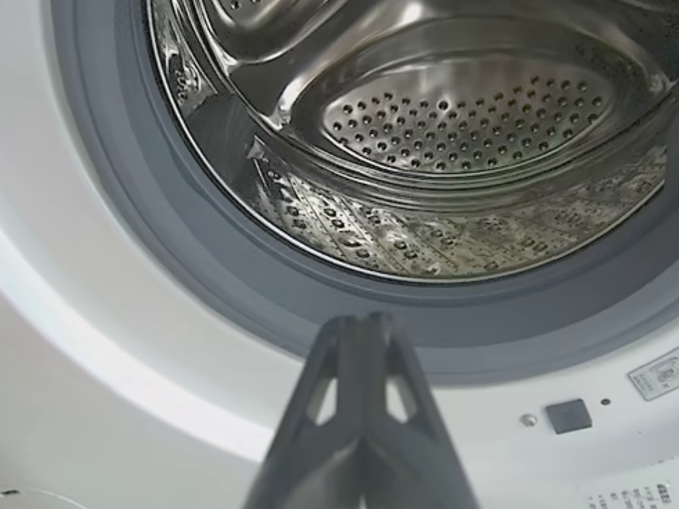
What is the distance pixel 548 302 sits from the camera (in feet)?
1.25

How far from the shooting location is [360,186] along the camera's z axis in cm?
74.3

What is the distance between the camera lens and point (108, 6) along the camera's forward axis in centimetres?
30.9

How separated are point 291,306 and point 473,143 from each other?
413mm

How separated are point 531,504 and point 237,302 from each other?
0.721 feet

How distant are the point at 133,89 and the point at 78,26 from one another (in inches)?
1.80

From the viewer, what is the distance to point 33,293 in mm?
391

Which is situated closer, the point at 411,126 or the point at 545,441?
the point at 545,441

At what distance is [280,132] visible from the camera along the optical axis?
73.5 centimetres

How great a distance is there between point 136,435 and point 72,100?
0.21 metres

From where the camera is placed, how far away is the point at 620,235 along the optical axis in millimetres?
376

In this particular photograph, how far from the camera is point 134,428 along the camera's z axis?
42.7 cm

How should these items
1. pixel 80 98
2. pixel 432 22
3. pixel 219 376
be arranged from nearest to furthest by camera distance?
pixel 80 98
pixel 219 376
pixel 432 22

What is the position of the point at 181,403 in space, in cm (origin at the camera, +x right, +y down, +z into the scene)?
(-9.8, 9.3, 42.4)

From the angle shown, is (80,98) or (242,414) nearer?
(80,98)

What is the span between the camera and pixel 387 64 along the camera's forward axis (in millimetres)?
691

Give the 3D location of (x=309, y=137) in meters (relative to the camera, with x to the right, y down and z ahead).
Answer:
(-0.033, -0.124, 0.741)

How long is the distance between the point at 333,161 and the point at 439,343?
0.40 meters

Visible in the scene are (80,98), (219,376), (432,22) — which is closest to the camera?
(80,98)

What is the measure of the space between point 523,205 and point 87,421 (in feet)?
1.58

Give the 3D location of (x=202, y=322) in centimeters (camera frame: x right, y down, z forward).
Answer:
(-8.0, 4.0, 40.0)

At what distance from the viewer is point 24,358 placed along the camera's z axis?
1.339ft

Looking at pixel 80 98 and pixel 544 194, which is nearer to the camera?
pixel 80 98
